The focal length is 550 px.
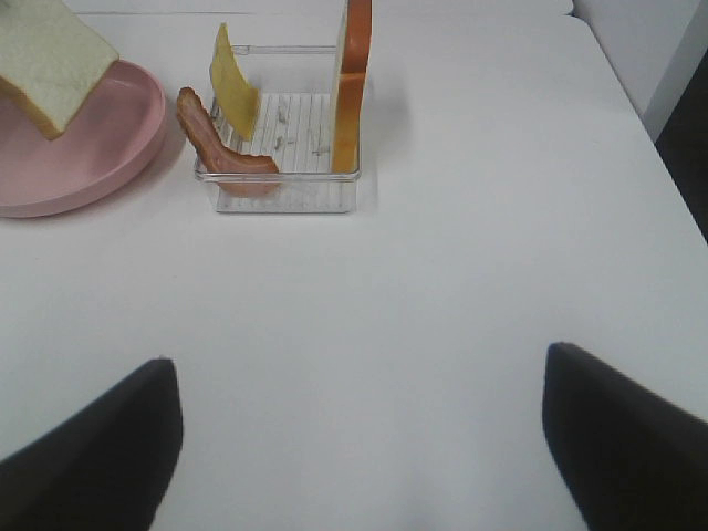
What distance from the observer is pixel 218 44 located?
1.640 ft

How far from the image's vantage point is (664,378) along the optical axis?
0.377m

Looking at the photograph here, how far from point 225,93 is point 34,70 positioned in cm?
14.9

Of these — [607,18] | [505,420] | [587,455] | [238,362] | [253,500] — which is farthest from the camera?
[607,18]

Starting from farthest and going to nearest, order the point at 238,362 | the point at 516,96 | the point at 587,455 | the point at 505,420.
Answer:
the point at 516,96 → the point at 238,362 → the point at 505,420 → the point at 587,455

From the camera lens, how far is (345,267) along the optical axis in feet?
1.446

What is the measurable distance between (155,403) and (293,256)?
345 millimetres

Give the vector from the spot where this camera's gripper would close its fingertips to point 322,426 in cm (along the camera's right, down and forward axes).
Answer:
(-2.1, 8.5, 23.6)

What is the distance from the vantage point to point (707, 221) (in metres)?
0.522

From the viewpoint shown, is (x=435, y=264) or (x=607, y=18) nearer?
(x=435, y=264)

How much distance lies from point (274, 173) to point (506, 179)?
0.689ft

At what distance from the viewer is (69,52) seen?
1.497 ft

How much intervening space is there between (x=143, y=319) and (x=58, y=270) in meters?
0.090

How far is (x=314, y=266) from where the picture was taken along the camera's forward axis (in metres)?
0.442

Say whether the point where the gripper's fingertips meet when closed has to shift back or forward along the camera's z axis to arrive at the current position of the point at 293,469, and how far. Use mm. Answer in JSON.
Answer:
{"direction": "forward", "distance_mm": 219}

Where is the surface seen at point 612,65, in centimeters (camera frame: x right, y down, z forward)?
(28.9, -20.1, 62.6)

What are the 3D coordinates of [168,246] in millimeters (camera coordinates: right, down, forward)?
(-152, 1, 455)

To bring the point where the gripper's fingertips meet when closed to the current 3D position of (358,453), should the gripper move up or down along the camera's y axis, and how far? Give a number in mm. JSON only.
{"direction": "down", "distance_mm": 98}

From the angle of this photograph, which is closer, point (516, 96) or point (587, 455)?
point (587, 455)

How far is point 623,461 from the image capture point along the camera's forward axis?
0.297 feet

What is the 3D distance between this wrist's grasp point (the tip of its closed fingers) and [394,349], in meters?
0.277

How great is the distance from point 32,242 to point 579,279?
0.440 m

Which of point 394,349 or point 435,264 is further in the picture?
point 435,264

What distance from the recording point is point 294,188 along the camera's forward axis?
455mm

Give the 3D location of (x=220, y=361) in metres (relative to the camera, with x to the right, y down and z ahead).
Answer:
(-0.093, 0.081, 0.387)

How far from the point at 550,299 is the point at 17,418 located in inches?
14.88

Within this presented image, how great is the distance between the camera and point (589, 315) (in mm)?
410
